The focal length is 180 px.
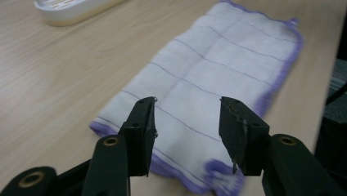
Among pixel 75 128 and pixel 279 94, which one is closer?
pixel 75 128

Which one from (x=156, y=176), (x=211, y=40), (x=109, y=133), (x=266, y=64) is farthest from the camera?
(x=211, y=40)

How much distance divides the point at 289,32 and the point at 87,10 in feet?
1.00

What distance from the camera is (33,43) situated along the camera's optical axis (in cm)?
23.6

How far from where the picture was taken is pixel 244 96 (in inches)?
7.37

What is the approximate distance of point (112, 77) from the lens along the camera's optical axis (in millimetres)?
201

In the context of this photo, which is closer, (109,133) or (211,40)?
(109,133)

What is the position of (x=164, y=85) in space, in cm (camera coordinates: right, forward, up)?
(-0.9, 19.6, 1.3)

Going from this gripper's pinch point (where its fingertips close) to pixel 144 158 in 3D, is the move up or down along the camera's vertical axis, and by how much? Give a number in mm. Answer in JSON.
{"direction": "down", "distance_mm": 19}

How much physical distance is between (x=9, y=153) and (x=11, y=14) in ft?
0.82

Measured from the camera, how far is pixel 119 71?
0.681 feet

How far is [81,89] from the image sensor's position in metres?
0.19

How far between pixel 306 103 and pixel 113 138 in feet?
0.67

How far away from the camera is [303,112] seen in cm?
18.1

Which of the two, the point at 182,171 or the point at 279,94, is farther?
the point at 279,94

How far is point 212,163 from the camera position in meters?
0.14

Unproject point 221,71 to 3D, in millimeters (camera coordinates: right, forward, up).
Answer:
(59, 212, 31)

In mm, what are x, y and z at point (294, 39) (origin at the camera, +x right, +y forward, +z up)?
(172, 249, 82)

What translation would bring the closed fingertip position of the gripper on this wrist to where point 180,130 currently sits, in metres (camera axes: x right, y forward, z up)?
(-0.004, 0.051, -0.023)

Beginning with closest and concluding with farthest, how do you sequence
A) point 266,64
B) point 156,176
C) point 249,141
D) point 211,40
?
point 249,141
point 156,176
point 266,64
point 211,40

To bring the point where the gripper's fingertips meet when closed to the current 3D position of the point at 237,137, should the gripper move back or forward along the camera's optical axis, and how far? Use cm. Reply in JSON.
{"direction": "back", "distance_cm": 3.3}

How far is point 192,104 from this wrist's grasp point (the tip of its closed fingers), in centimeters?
7.0

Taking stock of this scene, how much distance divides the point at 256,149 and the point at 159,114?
11.1cm

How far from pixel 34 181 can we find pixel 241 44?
0.26 m

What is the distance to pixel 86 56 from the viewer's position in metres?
0.22

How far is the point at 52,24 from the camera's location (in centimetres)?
26.0

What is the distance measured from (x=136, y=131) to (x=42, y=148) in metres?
0.13
